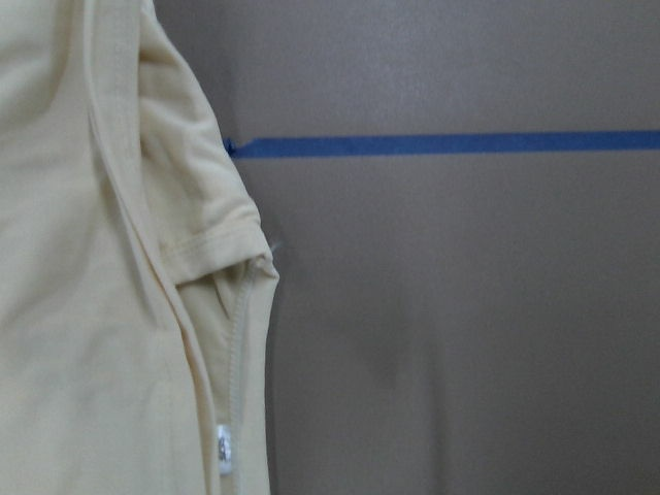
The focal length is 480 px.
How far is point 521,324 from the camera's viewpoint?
0.754ft

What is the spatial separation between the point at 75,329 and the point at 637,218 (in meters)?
0.27

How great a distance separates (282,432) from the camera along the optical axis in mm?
216

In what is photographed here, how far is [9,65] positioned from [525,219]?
0.854ft

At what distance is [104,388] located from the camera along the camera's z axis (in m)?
0.20

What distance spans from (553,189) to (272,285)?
5.80 inches

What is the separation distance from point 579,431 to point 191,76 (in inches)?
9.93

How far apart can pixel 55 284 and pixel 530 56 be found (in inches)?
10.12

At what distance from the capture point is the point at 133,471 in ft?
0.66

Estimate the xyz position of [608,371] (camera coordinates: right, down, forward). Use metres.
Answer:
(0.134, 0.061, 0.230)

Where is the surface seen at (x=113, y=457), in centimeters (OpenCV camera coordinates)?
(-9.2, 9.0, 20.2)

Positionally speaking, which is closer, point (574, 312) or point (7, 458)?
point (7, 458)

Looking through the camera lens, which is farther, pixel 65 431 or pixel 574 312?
pixel 574 312

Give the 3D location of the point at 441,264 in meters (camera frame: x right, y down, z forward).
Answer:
(0.054, 0.009, 0.231)

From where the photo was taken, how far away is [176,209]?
224 mm

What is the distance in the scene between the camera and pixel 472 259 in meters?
0.23

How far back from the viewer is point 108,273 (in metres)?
0.22

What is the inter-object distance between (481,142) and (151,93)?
0.16 metres

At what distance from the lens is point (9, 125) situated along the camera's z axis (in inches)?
8.75

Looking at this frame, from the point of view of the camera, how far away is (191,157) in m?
0.22

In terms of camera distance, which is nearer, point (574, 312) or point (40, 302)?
point (40, 302)
